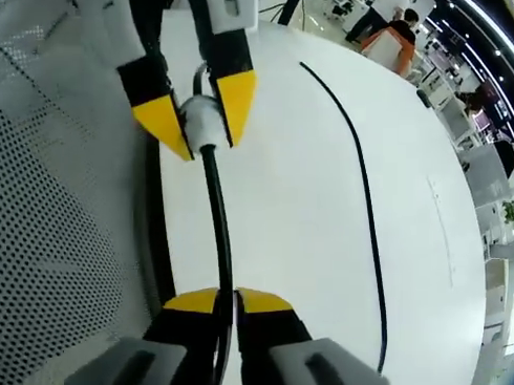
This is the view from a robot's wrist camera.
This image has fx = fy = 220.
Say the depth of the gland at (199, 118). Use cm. In this image, the depth of the gland at (199, 118) is roughly 10.3 centimeters.
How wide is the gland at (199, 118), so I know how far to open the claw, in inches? Side to side, the width of the gland at (199, 118) is about 0.8 inches.
